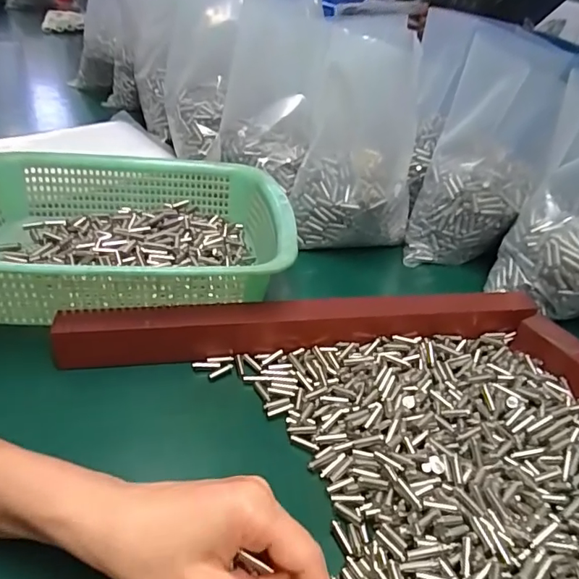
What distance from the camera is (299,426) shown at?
347 mm

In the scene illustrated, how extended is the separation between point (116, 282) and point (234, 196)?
21.6 centimetres

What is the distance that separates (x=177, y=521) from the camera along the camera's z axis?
22.3 centimetres

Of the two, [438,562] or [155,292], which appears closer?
[438,562]

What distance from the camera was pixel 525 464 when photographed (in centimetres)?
33.5

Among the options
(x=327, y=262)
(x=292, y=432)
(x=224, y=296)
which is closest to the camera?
(x=292, y=432)

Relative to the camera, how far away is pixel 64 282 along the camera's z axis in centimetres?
36.0

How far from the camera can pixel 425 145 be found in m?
0.582

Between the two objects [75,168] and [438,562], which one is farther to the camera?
[75,168]

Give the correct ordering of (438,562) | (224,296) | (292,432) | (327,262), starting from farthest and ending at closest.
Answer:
(327,262) → (224,296) → (292,432) → (438,562)

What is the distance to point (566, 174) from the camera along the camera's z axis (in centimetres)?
43.9

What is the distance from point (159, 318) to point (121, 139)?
0.452m

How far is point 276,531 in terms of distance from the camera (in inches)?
8.77

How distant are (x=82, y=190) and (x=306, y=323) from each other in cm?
30.0

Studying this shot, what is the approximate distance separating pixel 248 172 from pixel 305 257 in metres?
0.112

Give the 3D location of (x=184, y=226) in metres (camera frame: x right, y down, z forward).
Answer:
(-0.103, -0.062, 0.489)

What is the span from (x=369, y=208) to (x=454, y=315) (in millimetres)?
142

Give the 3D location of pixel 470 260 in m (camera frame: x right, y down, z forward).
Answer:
(0.202, -0.033, 0.551)

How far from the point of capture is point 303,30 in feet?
1.753

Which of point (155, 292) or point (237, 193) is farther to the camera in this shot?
point (237, 193)

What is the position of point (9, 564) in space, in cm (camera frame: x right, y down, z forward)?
(-15.0, 14.7, 26.4)

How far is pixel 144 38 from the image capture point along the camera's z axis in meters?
0.763

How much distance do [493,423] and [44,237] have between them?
0.438 metres
